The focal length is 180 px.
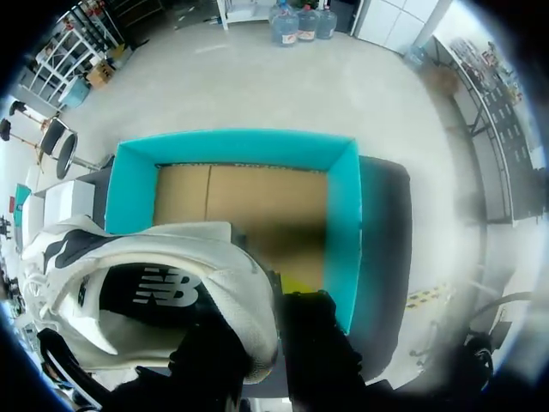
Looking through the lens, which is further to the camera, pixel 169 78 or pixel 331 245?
pixel 169 78

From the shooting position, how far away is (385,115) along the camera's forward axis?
1.203 m

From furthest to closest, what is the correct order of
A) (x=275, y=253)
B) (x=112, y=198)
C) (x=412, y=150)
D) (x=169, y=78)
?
(x=169, y=78) > (x=412, y=150) > (x=275, y=253) > (x=112, y=198)

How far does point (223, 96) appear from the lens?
1.247 meters

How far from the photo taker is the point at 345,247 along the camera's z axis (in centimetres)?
25.4

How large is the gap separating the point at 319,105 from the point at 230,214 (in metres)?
1.262

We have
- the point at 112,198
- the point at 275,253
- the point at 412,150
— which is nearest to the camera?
the point at 112,198

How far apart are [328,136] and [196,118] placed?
1.335 m

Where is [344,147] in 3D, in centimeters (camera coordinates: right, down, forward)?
(11.3, -9.0, 24.5)

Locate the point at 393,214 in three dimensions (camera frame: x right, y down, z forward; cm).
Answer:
(30.1, 1.7, 36.5)

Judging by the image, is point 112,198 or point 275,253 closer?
point 112,198

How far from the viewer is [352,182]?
23.8 centimetres

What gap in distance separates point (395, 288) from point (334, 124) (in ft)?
3.923

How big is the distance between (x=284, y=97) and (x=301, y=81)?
262 millimetres

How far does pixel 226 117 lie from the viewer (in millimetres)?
1216

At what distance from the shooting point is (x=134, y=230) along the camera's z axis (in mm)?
294

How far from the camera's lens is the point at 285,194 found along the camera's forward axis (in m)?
0.366

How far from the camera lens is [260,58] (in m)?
1.304

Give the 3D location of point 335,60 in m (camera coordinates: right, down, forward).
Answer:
(0.673, -1.475, 1.286)

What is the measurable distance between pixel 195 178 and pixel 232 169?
0.288 ft

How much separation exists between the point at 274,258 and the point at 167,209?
261 millimetres

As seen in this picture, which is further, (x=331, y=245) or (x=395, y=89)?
(x=395, y=89)

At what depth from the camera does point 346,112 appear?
120.2 cm
